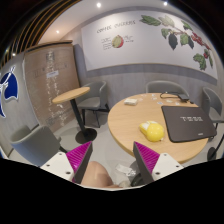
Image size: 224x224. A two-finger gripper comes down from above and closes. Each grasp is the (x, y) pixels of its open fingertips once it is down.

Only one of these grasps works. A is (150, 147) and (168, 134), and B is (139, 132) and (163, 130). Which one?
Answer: B

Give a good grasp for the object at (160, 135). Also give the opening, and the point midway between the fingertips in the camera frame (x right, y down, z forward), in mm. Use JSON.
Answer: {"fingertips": [[144, 141], [166, 132]], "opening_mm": 84, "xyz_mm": [136, 77, 237]}

